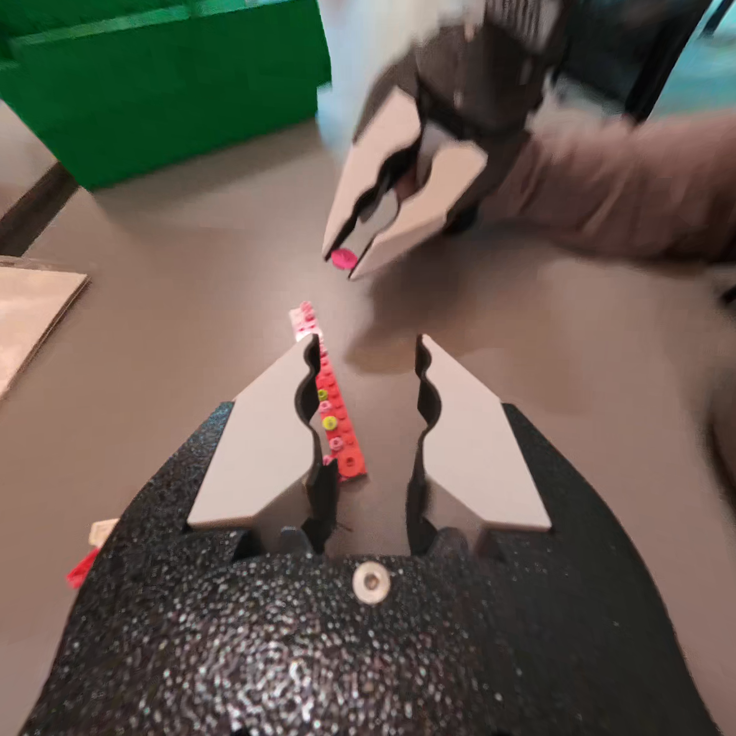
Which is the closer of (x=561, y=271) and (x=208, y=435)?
(x=208, y=435)

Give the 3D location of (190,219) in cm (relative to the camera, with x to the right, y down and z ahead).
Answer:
(-16.3, -13.6, 28.4)

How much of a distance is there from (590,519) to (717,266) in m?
0.344

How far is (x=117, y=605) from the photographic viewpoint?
0.050 m

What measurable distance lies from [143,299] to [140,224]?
0.311ft

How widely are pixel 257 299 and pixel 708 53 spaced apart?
3.772 metres

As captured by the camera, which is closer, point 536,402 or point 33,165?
point 536,402

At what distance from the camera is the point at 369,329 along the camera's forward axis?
22.7cm

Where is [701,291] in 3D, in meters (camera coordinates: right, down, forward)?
(0.268, -0.062, 0.248)

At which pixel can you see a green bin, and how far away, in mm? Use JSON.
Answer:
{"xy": [159, 87], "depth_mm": 273}

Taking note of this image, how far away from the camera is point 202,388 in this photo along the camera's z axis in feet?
0.662

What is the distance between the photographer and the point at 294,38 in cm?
30.0

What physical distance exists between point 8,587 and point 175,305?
0.584 feet

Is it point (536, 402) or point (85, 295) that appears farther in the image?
point (85, 295)

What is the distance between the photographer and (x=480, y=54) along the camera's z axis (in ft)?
0.570

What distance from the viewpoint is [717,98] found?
5.959 ft

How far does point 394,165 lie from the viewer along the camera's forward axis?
188 mm

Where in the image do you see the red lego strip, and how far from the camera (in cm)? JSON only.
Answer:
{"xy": [338, 418], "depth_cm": 18.6}

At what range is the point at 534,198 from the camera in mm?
254
